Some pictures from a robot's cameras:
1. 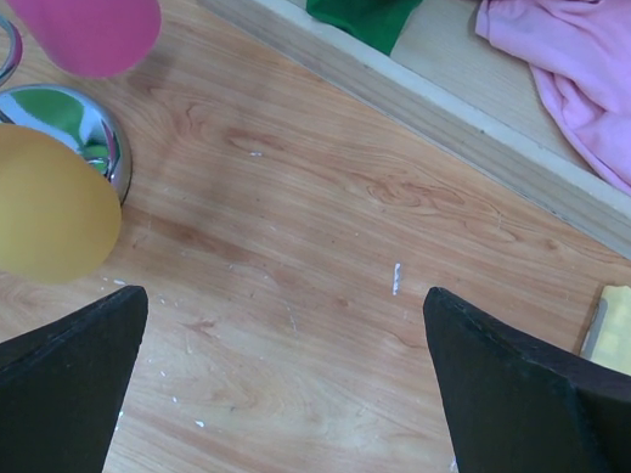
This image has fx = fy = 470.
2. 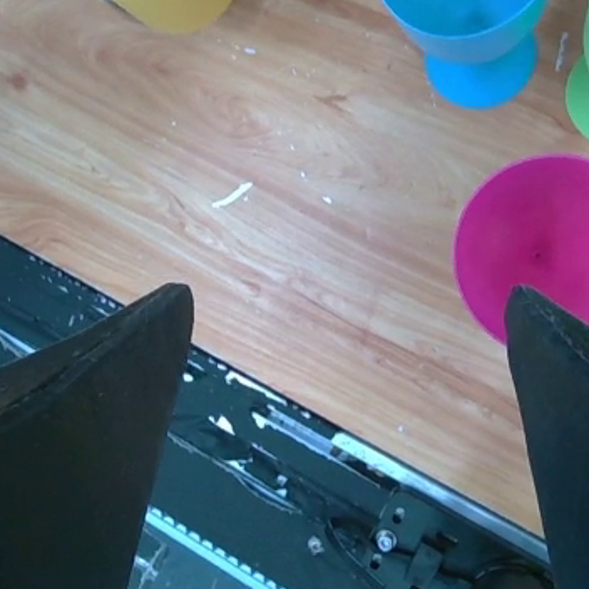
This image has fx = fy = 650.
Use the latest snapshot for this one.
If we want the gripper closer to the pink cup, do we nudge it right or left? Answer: right
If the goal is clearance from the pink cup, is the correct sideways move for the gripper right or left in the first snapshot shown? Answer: right
